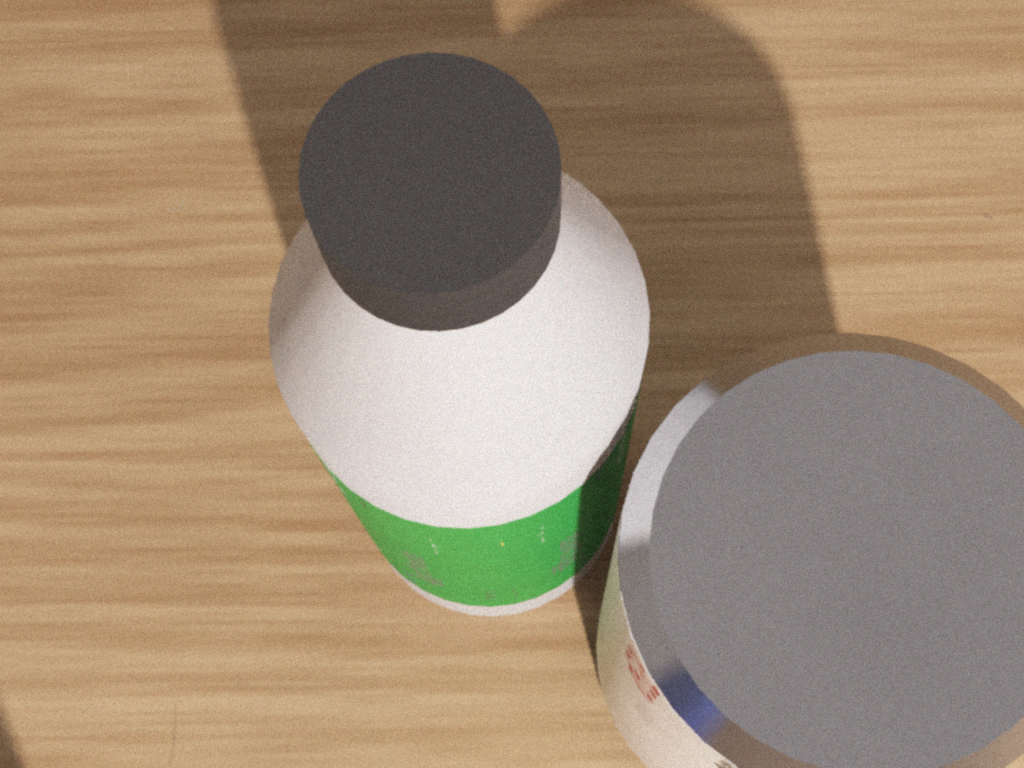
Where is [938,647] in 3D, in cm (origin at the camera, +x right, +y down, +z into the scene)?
(5.7, 3.5, 19.4)

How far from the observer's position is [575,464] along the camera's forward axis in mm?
208

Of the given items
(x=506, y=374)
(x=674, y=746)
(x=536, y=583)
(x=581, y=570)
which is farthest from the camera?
(x=581, y=570)

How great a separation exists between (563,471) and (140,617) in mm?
149

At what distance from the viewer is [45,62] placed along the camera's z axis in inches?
14.20

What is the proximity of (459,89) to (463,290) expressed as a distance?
0.025 meters

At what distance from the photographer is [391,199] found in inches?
6.50

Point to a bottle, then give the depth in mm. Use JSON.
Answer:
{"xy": [460, 333], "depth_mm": 180}

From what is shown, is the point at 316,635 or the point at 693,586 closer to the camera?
the point at 693,586

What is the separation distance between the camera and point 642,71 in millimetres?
355

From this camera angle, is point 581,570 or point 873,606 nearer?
point 873,606

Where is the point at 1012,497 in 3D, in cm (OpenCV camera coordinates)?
(6.8, 1.5, 19.9)

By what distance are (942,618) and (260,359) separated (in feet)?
0.613

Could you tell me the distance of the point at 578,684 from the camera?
0.314 m

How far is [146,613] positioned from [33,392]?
0.194 feet

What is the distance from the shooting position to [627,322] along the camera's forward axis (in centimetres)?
20.6

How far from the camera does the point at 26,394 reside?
1.103 feet

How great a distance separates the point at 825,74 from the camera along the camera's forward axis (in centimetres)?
35.4
